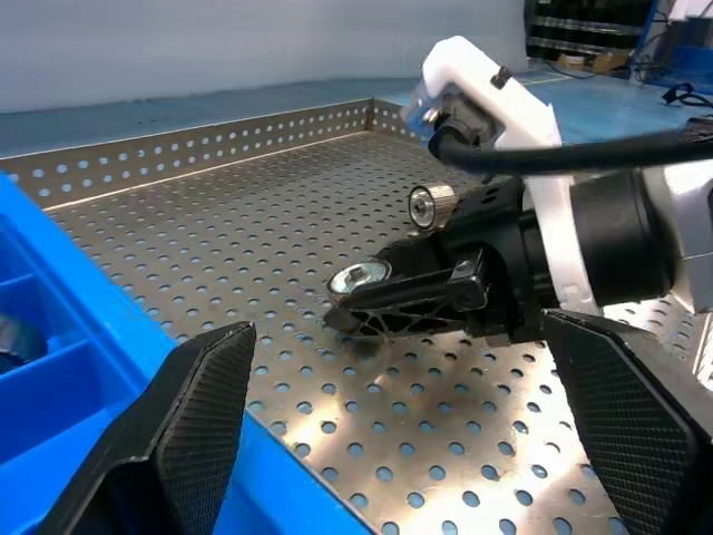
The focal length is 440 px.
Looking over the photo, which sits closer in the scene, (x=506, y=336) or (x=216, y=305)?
(x=506, y=336)

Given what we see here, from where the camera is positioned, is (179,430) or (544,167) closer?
(179,430)

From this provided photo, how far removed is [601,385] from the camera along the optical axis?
8.0 cm

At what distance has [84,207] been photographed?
0.33 m

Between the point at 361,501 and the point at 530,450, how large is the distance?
76mm

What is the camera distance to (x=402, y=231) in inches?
13.49

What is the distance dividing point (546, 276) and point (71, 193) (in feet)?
1.11

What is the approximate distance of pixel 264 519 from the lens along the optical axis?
0.10 metres

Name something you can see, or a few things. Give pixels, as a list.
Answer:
- roller (359, 276)

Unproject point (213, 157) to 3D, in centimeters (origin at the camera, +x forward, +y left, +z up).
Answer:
(40.6, 13.3, 10.5)

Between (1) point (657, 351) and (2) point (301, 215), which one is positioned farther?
(2) point (301, 215)

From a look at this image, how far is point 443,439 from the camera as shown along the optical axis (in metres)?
0.19

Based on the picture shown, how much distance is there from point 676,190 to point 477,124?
61mm

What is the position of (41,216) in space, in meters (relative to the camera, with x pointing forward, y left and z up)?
(0.187, 0.136, 0.024)

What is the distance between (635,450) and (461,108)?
11.3 centimetres

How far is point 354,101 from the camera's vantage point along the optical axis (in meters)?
0.52

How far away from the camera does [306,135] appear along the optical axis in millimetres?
482

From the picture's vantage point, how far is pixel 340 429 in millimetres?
190
